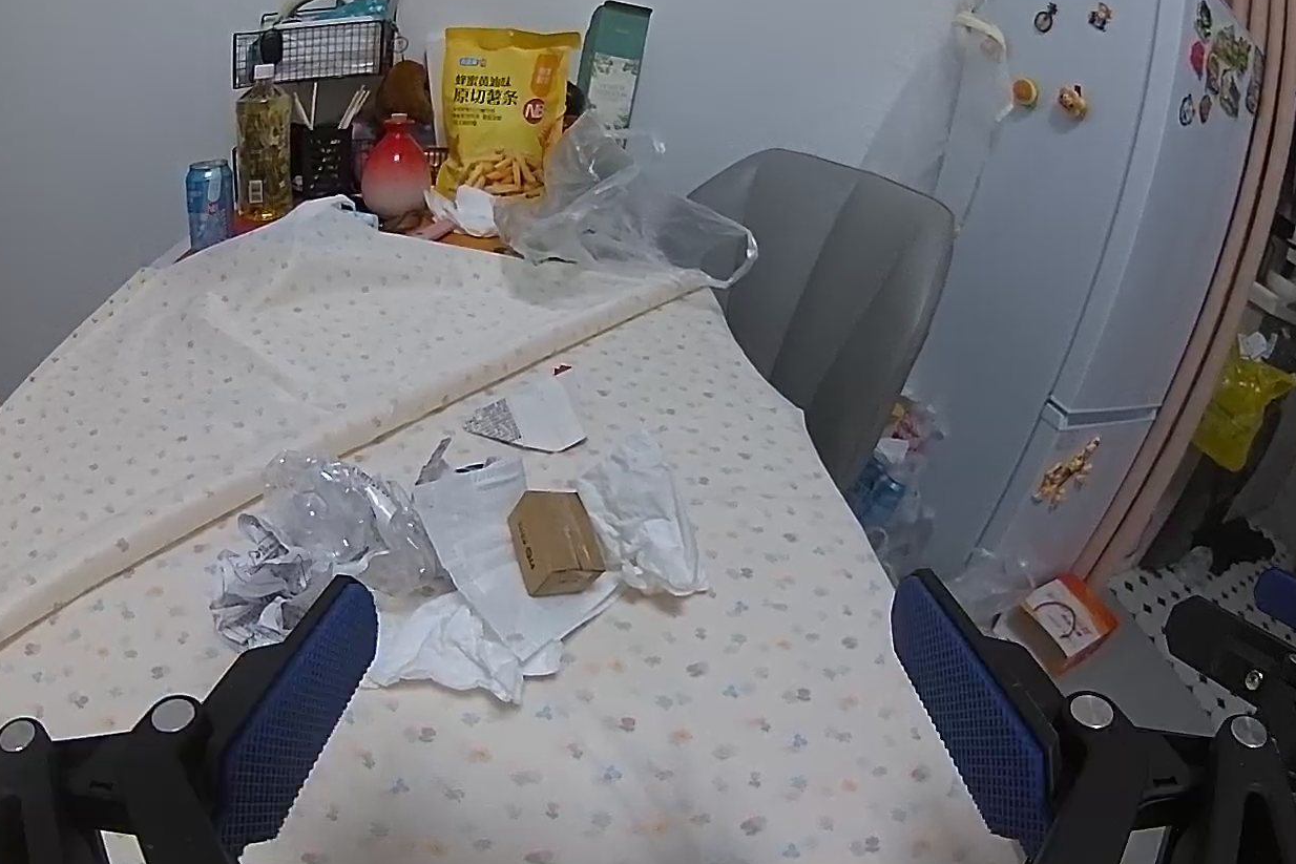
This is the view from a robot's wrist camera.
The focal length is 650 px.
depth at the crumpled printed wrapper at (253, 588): 23 cm
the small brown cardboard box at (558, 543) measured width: 4 cm
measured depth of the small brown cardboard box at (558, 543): 30 cm
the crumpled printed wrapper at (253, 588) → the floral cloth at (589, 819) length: 17 cm
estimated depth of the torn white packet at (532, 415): 43 cm
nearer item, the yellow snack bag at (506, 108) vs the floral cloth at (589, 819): the floral cloth
